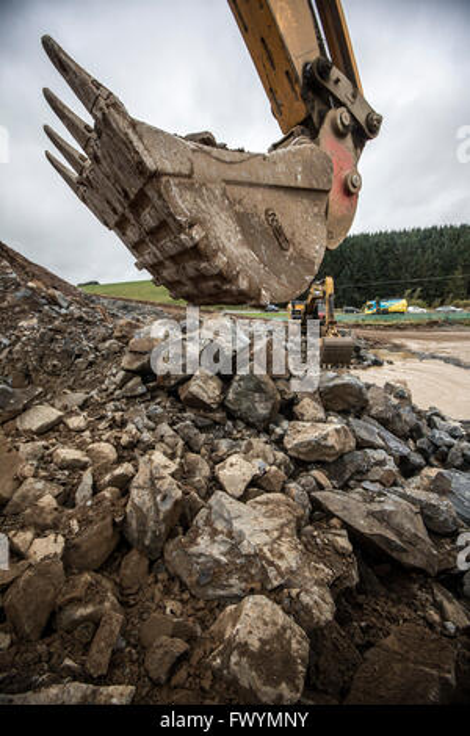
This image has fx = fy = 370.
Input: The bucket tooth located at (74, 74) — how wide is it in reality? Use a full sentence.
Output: The real-world width of the bucket tooth located at (74, 74) is close to 0.10 m.
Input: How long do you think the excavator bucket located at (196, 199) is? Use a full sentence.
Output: The overall length of the excavator bucket located at (196, 199) works out to 1.67 m.
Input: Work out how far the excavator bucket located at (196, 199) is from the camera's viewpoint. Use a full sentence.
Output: The excavator bucket located at (196, 199) sits 1.77 m from the camera.
